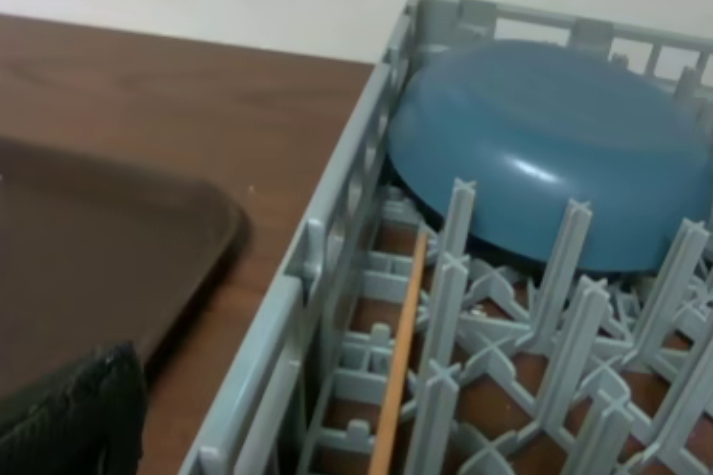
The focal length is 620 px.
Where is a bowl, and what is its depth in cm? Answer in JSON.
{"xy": [529, 119], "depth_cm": 33.0}
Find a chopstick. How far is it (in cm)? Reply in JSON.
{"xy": [390, 414], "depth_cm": 25.7}
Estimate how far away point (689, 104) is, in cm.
50.5
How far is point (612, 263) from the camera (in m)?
0.309
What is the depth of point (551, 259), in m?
0.300
